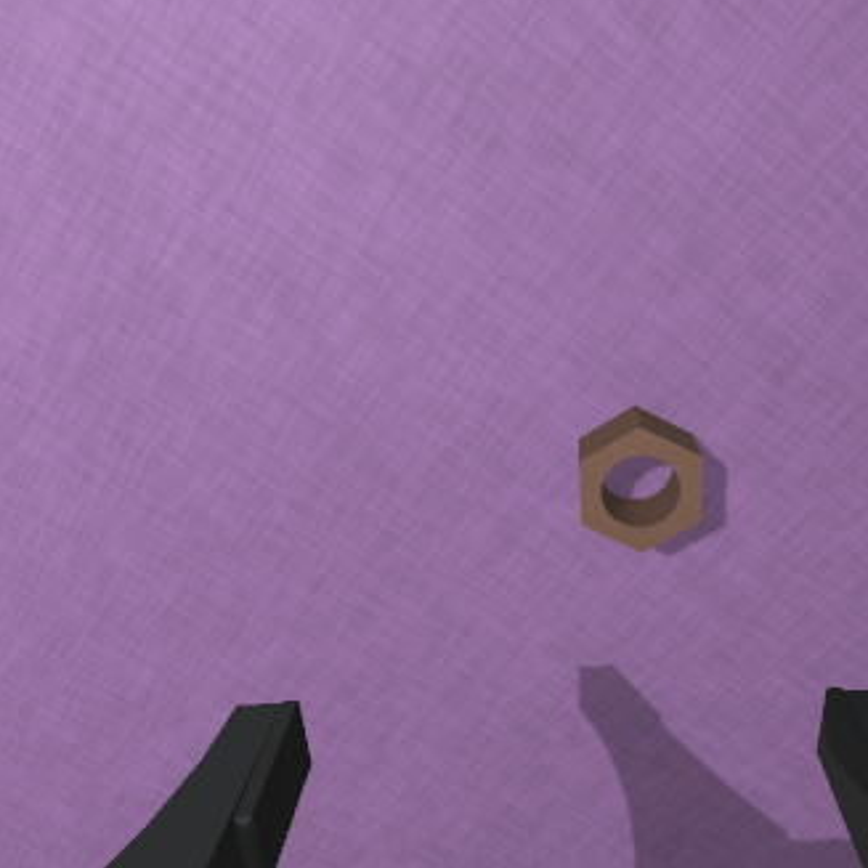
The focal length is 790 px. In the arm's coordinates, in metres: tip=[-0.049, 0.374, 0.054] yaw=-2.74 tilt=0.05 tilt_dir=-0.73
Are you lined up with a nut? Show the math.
Nut: pixel (656, 508)
Spot straight below the gripper: (564, 476)
Offset right in the image: about 0.021 m
Offset up in the image: about -0.005 m
Image right, in the arm's axes = (cos(yaw), sin(yaw)) = (cos(-2.74), sin(-2.74)) = (-0.920, -0.391)
Image up, in the arm's axes = (-sin(yaw), cos(yaw)) = (0.391, -0.920)
Move = offset right * image right + offset up * image up = 0.021 * (-0.920, -0.391) + (-0.005) * (0.391, -0.920) = (-0.021, -0.004) m
New position = tip + move = (-0.049, 0.374) + (-0.021, -0.004) = (-0.070, 0.370) m
Length of the move = sqrt((-0.021)^2 + (-0.004)^2) = 0.021 m
Lined up (within 0.02 m)? 0.021 >= 0.02, so no
